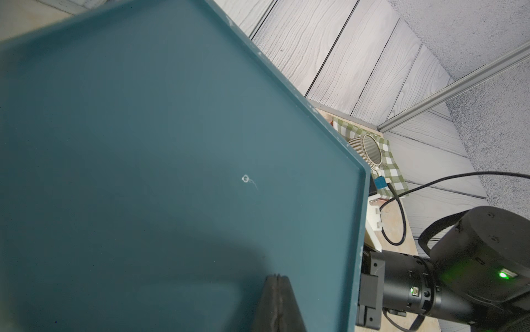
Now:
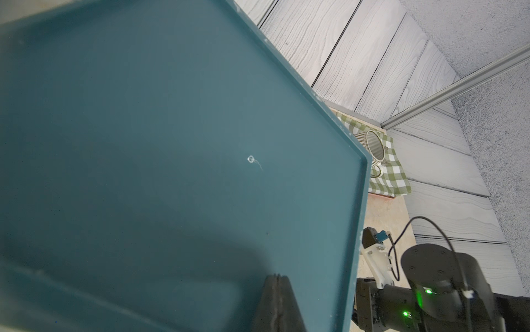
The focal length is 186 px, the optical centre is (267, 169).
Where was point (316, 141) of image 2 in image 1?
[312, 156]
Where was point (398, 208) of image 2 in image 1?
[397, 211]
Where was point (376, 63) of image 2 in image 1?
[371, 68]
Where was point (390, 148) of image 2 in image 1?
[387, 151]
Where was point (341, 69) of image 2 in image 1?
[336, 74]
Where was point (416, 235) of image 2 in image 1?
[415, 237]
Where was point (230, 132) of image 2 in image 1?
[223, 154]
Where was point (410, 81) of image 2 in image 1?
[405, 85]
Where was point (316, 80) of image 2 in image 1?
[312, 85]
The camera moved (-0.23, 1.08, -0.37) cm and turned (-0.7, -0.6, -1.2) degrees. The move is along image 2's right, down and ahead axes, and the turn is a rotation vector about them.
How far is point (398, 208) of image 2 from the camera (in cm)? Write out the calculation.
In image 1: (397, 211)
Lens distortion: small
Without the rotation = (397, 211) rotated by (0.7, 0.6, 1.2) degrees = (399, 212)
Shift in y = 212 - 208 = 4 px, too small to triangulate
Depth ≈ 67.3 cm
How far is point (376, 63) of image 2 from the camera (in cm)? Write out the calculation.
In image 1: (371, 68)
Lens distortion: small, but non-square pixels can throw off triangulation
Depth ≈ 55.7 cm
